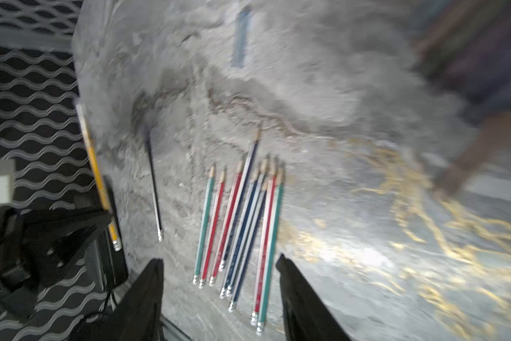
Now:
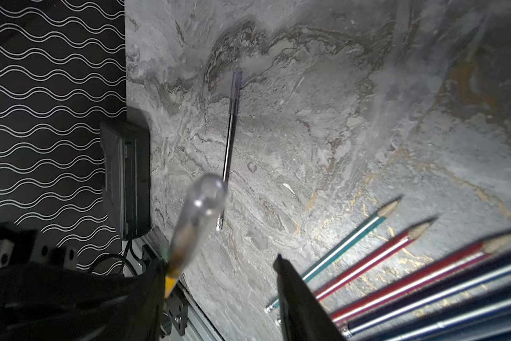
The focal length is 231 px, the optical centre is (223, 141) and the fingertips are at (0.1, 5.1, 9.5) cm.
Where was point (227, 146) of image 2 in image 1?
[151, 173]
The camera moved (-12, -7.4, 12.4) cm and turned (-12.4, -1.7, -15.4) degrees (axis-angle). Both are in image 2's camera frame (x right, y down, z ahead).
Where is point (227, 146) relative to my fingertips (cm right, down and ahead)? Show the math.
Same point in image 1: (151, 173)
Lens distortion: small
Without the rotation = (151, 173) rotated by (12.4, 1.7, 15.4) degrees = (159, 104)
Parallax in x = 159 - 227 = -68 px
Pixels from centre = 159 - 223 = -64 px
Depth = (focal length * move right - pixels from centre * move ahead) / parallax = (231 * (-12) - (-64) * 12.4) / (-68) = (-2772 - (-793.6)) / (-68) = -1978.4 / (-68) = 29.1 cm
Right of the camera ≈ 0.4 cm
Down from the camera ≈ 0.5 cm
Offset = (right, down, depth) - fingertips = (0.4, 0.5, 29.1) - (0.1, 5.1, 9.5) = (0.3, -4.6, 19.6) cm
Between the fingers? no
